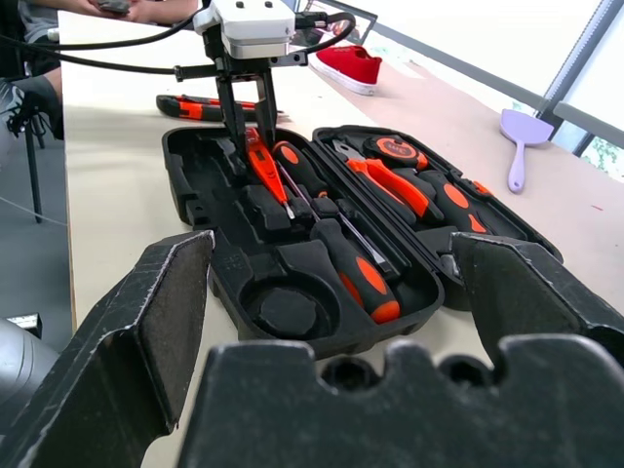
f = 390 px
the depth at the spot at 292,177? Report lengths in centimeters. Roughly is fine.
34 centimeters

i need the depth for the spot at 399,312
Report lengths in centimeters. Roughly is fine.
24 centimeters

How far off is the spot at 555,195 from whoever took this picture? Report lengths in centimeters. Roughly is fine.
50 centimeters

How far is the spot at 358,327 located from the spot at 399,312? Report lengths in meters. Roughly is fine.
0.04 meters

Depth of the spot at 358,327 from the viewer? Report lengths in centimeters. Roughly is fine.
22 centimeters

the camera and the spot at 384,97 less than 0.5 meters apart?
no

